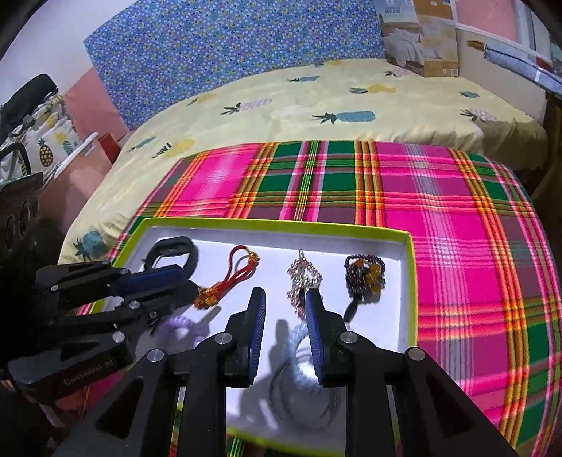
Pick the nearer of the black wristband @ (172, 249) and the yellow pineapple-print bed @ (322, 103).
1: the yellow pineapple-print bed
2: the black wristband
2

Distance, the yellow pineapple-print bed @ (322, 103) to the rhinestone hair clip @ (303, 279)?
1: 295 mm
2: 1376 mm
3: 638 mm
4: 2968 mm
3

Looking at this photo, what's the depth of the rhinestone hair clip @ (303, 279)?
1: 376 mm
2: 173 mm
2

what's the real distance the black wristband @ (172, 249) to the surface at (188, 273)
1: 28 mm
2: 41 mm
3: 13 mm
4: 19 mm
2

